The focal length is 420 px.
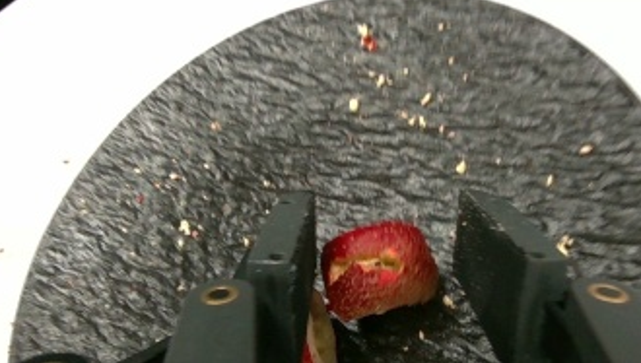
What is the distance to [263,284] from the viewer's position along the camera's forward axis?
0.225 feet

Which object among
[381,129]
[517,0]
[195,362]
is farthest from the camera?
[517,0]

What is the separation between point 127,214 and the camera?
17.2cm

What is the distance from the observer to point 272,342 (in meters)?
0.070

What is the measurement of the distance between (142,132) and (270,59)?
6.4 cm

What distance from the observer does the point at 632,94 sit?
0.111 metres

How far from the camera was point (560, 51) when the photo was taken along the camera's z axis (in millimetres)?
129

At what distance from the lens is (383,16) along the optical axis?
0.568ft

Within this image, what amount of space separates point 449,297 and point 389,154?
0.180ft

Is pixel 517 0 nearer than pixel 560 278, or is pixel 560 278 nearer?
pixel 560 278

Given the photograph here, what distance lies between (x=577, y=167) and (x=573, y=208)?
1.2 cm

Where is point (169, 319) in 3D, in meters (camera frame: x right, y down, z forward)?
(-0.049, 0.046, 0.142)

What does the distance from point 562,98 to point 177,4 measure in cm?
25.5

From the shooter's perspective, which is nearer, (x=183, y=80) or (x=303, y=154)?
(x=303, y=154)

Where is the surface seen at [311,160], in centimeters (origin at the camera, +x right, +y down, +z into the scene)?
(-0.3, -0.8, 15.9)

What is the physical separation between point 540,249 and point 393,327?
2.25 inches

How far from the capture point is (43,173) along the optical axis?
23.8 cm

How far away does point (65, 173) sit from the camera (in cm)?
23.1

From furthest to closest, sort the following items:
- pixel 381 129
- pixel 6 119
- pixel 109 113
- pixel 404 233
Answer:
pixel 6 119
pixel 109 113
pixel 381 129
pixel 404 233

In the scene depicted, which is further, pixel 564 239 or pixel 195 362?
pixel 564 239

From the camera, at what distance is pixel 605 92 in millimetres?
115

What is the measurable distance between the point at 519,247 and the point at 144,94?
228 mm

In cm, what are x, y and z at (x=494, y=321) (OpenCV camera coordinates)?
(3.3, 2.6, 7.7)
